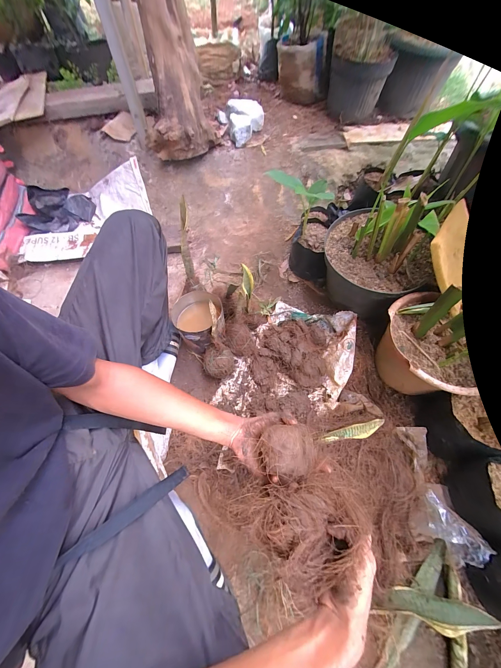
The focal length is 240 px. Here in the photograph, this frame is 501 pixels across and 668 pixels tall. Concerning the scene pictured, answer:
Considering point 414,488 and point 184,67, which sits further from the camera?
point 184,67

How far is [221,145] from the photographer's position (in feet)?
3.612

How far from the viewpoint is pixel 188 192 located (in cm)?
107.5

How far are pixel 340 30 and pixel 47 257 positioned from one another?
5.122 ft

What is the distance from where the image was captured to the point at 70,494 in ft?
0.986

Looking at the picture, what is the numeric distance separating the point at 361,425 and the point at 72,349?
460 millimetres

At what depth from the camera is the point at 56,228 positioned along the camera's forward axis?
1098 millimetres

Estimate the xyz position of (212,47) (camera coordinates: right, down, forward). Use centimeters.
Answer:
(-21.3, -161.8, 135.9)

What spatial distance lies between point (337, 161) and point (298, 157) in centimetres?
17.2

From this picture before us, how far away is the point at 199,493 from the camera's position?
60.8 cm

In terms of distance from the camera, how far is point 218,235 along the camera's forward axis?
3.559 feet

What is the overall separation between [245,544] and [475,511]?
518mm

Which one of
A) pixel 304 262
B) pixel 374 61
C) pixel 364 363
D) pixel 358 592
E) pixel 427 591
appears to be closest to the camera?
pixel 358 592

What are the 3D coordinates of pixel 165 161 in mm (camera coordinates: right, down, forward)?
(-348, -705, 982)

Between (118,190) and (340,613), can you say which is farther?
(118,190)

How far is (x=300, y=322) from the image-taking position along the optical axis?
0.784 m

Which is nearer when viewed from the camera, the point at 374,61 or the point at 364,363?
the point at 364,363

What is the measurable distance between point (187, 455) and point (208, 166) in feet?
3.796

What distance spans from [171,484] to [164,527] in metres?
0.067

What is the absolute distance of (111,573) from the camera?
32.0 centimetres

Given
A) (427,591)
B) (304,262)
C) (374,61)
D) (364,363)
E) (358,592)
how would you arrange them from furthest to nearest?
(374,61) > (304,262) > (364,363) > (427,591) > (358,592)

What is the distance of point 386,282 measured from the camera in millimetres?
666

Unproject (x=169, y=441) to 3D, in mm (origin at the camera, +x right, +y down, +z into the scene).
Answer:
(-221, 294, 660)
